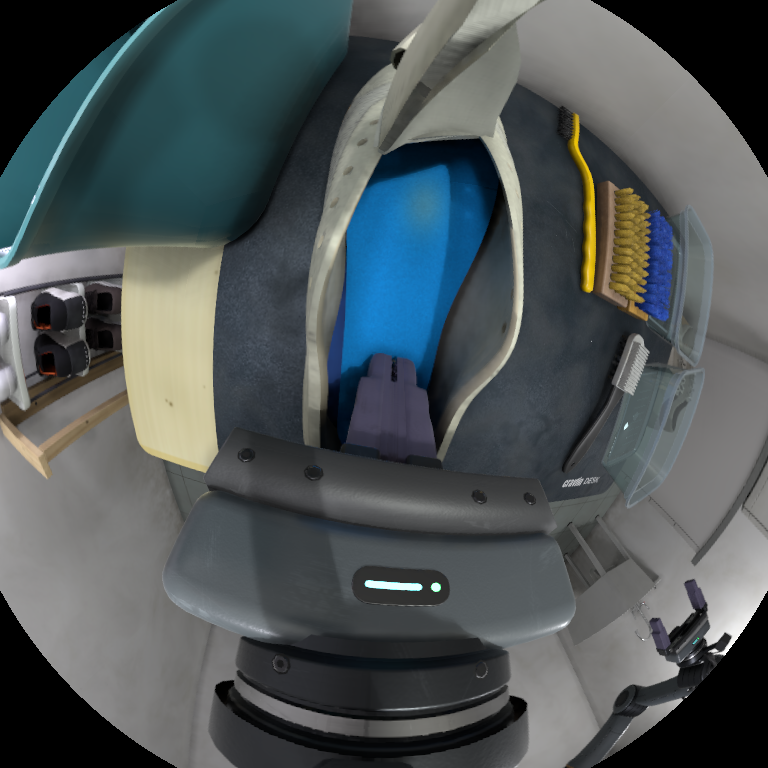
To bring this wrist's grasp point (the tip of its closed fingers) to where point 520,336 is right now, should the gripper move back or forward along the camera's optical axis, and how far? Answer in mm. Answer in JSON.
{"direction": "forward", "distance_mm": 20}

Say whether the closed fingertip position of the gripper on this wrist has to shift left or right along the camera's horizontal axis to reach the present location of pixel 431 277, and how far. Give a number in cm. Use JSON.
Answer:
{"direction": "right", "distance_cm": 2.3}

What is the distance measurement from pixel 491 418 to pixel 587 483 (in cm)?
21.7

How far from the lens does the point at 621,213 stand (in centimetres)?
11.8

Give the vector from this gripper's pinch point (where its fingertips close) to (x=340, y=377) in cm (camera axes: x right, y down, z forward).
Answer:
(-2.9, 0.0, 0.4)

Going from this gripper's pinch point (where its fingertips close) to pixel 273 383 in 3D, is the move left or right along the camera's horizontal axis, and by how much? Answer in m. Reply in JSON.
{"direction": "left", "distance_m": 0.078}

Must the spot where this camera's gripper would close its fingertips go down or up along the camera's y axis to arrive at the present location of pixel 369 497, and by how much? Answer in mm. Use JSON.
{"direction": "down", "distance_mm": 30}

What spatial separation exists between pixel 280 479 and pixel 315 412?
4.8cm

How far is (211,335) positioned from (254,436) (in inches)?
5.21

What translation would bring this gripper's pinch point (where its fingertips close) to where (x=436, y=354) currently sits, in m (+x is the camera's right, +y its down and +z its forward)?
(0.029, -0.013, 0.001)

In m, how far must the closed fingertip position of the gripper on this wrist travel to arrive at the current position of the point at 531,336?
0.114

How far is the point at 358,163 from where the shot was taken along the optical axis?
0.214 feet

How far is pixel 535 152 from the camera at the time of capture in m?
0.121

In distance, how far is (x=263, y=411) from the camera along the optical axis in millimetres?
174

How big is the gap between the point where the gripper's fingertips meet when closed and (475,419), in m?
0.086

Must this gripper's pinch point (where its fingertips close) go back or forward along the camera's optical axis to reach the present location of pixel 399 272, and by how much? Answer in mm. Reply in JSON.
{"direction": "back", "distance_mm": 23}

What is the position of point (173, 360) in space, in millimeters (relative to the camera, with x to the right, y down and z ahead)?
(-160, -18, 154)

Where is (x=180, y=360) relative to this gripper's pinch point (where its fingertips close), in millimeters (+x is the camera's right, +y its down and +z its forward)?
(-155, -13, 2)

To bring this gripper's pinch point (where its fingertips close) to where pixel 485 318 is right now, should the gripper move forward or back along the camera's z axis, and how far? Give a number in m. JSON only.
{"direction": "back", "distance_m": 0.043}

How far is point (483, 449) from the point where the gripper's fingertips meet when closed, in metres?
0.114
